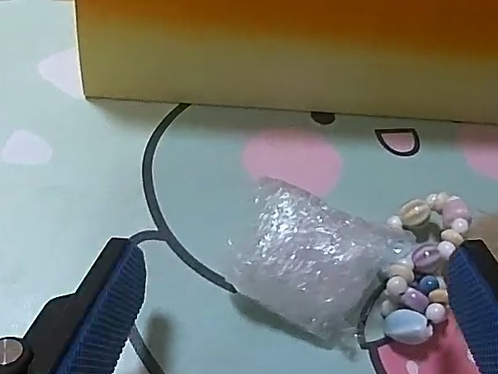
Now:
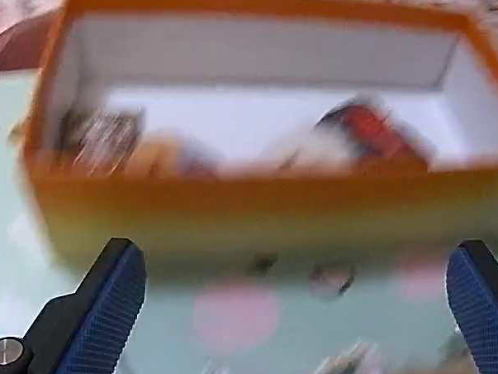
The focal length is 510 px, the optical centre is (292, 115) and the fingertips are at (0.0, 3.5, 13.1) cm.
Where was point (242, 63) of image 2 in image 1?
out of view
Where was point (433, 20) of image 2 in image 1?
out of view
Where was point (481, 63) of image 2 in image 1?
out of view
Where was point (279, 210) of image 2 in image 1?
[345, 36]
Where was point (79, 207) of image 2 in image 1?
[128, 11]
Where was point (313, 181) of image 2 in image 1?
out of view
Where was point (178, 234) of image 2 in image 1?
[232, 62]
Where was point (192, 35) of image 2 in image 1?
out of view
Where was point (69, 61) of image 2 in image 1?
out of view
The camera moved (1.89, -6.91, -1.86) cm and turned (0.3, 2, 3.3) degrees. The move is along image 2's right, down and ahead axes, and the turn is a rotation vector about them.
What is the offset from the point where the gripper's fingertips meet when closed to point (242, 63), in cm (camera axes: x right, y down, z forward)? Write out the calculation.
Same point in image 1: out of view, so can't triangulate
Depth by eye ≈ 31.2 cm
Right of the camera = (x - centre x) × depth / focal length = (242 - 292) × 31.2 / 510 = -3.1 cm
Down from the camera = (y - centre y) × depth / focal length = (63 - 115) × 31.2 / 510 = -3.2 cm
Offset = (right, down, depth) - fingertips = (-3.1, -3.2, 31.2) - (0.0, 3.5, 13.1) = (-3.1, -6.7, 18.1) cm
Between the fingers? no
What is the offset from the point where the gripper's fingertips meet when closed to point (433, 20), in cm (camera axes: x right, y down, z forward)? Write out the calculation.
Same point in image 1: out of view, so can't triangulate
Depth by eye ≈ 31.7 cm
Right of the camera ≈ 9.1 cm
Down from the camera ≈ -6.1 cm
Offset = (right, down, depth) - fingertips = (9.1, -6.1, 31.7) - (0.0, 3.5, 13.1) = (9.1, -9.6, 18.6) cm
Between the fingers? no
